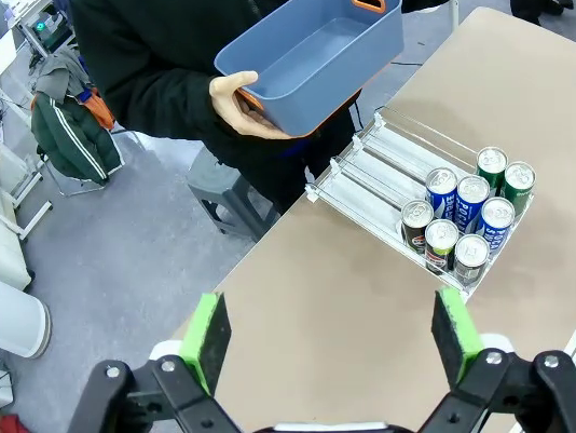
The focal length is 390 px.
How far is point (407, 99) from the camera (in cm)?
88.3
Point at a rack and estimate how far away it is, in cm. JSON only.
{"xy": [381, 171], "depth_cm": 79.4}
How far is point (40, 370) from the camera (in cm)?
158.1
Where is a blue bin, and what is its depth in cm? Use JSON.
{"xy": [336, 34], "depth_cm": 68.5}
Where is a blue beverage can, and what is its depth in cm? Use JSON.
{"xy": [441, 179], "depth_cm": 60.0}
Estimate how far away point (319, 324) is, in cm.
66.0
